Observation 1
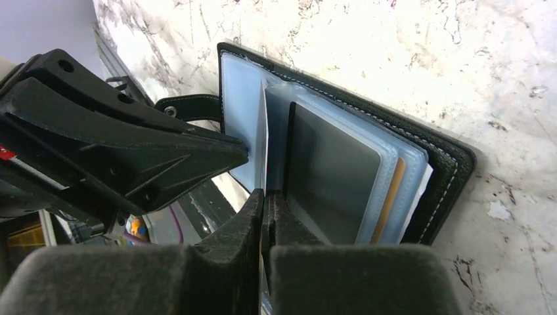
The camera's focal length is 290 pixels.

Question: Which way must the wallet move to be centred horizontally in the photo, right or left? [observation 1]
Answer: left

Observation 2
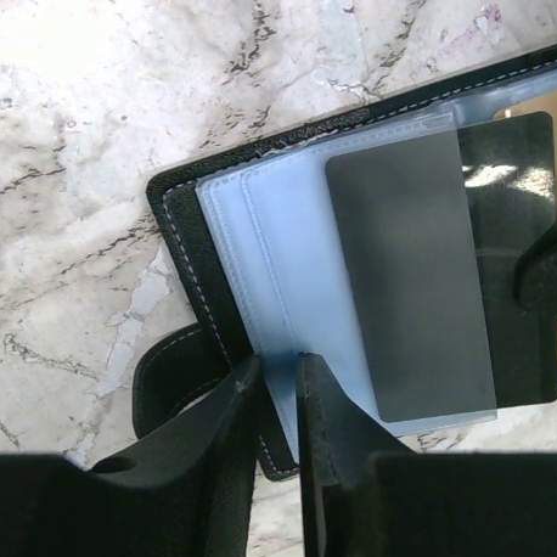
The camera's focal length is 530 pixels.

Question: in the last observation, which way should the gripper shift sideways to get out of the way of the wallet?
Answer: right

